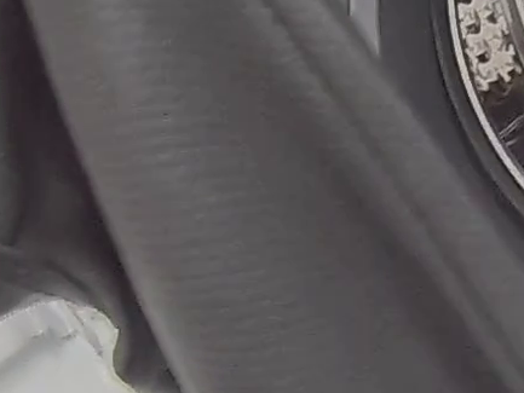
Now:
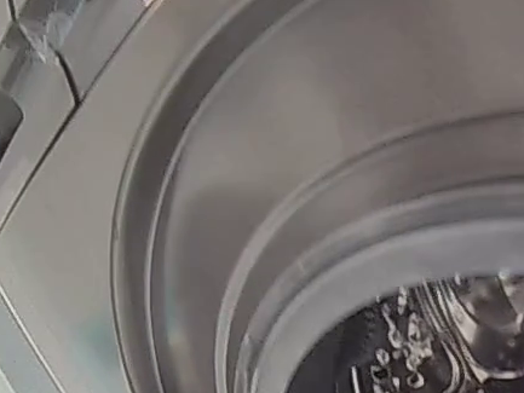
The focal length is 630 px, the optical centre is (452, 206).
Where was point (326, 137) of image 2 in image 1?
out of view
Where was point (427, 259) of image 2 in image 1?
out of view
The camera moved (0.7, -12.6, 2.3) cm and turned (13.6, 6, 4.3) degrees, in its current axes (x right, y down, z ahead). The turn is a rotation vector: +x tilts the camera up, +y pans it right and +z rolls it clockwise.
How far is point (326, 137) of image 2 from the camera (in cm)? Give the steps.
Match in image 1: out of view, so can't triangulate
Depth by eye ≈ 18.0 cm
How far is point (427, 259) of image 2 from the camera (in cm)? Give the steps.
Match in image 1: out of view, so can't triangulate
Depth by eye ≈ 17.0 cm
